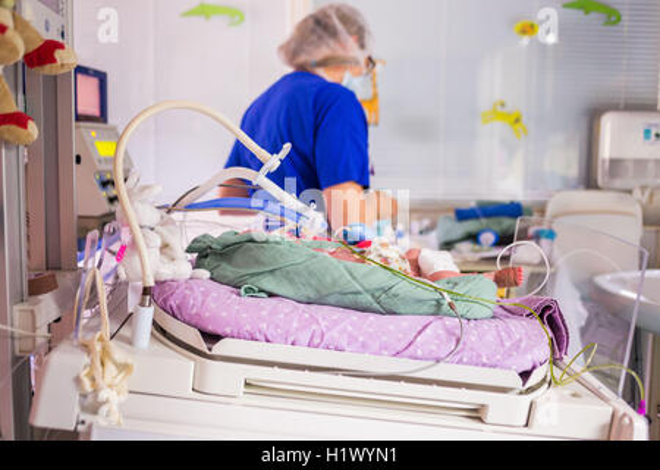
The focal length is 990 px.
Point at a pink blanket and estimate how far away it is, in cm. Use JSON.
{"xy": [368, 329], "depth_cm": 152.9}
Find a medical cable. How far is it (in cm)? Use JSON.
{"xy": [539, 319], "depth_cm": 162.3}
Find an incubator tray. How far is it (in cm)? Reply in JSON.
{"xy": [354, 378], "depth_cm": 149.6}
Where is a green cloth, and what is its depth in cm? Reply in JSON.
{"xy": [329, 276], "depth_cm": 160.5}
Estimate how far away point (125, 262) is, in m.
1.54
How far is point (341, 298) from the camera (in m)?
1.60
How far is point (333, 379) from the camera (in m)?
1.50
